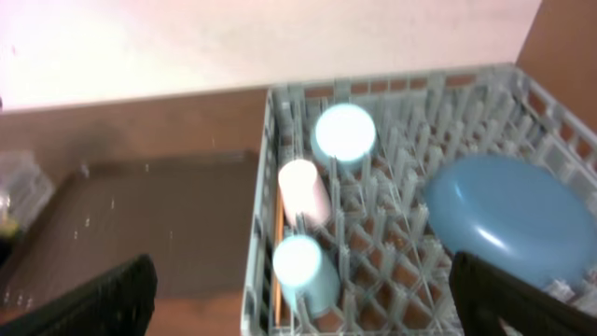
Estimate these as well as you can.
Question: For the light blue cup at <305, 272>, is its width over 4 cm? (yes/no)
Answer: yes

